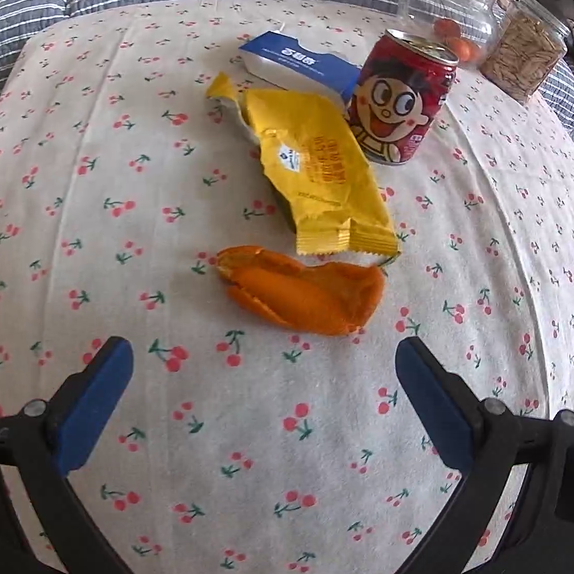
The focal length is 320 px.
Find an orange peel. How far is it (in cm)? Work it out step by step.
Location: (332, 298)
Edge pixels: (290, 328), (301, 263)
Apparent size = sqrt((301 - 290)^2 + (328 - 263)^2) = 66 px
Actual size: about 2.9 cm
Distance from the camera = focal length * actual size / apparent size = 320 * 2.9 / 66 = 14.1 cm
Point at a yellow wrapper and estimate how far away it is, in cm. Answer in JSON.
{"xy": [315, 163], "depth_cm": 18.0}
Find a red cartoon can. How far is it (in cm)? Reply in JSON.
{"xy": [406, 74], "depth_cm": 14.3}
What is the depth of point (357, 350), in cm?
14.6
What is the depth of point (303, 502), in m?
0.11
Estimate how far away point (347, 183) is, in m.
0.17
